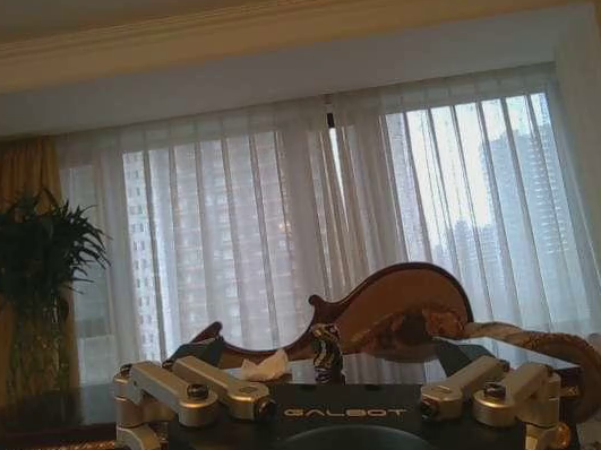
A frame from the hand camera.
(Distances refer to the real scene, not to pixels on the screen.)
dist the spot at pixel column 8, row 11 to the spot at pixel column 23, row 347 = 158.7 centimetres
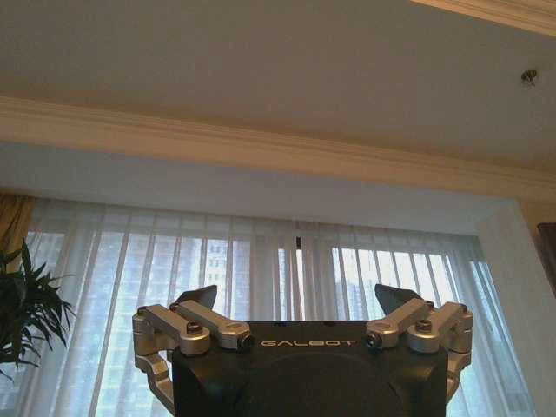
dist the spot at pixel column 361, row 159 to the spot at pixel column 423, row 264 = 134.7 centimetres
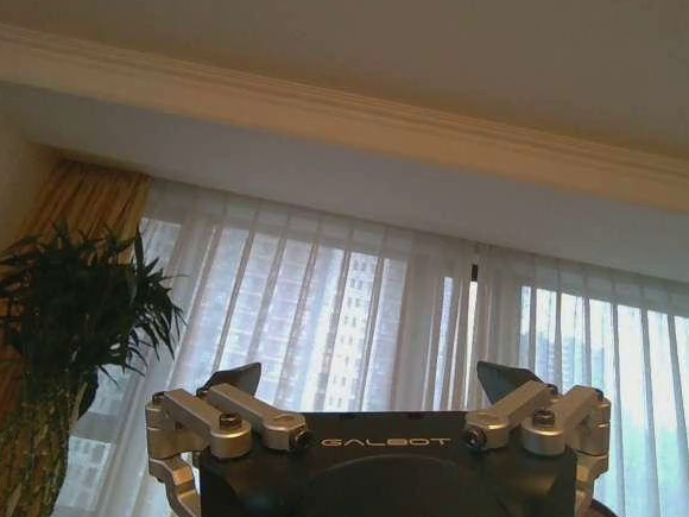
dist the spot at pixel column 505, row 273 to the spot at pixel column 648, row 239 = 76.3 centimetres
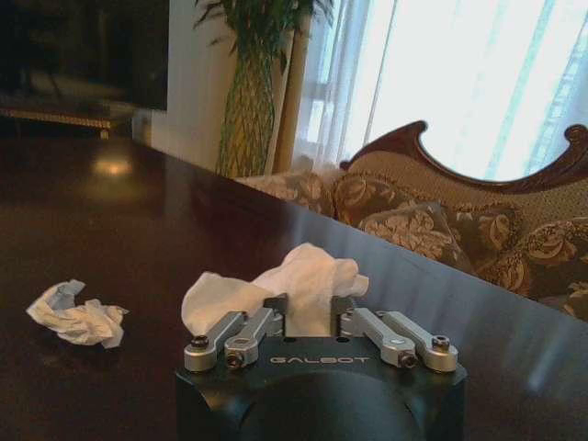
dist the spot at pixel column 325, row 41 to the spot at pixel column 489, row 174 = 134.4 centimetres
